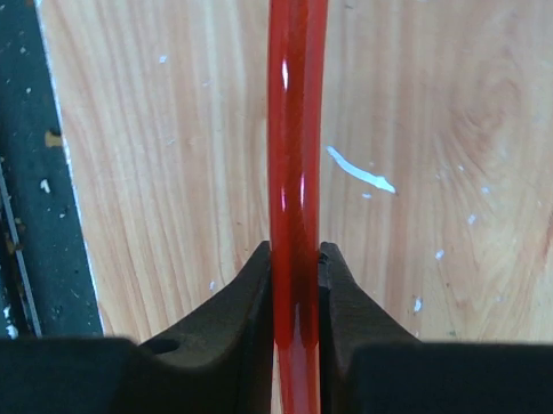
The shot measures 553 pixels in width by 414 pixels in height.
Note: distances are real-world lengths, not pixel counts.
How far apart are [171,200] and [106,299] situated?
5.1 cm

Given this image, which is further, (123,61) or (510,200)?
(510,200)

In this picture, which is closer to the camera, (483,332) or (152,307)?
(152,307)

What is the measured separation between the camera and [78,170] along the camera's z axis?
0.613 ft

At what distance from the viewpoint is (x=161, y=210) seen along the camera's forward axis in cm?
19.6

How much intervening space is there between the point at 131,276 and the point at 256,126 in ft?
0.261

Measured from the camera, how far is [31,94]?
7.20 inches

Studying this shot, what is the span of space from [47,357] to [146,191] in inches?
6.39

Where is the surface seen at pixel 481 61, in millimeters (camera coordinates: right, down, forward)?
(81, -58, 184)

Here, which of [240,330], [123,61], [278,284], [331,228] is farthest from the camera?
[331,228]

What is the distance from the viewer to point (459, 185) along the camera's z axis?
20.3 centimetres

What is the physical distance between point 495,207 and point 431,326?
6.4cm

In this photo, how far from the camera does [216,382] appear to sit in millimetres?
49

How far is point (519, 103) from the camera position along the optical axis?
7.55 inches

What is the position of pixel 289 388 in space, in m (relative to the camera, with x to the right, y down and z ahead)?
(0.004, 0.046, 0.127)

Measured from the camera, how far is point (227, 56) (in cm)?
17.7

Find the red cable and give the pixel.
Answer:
[298, 136]

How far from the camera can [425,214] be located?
0.677 ft
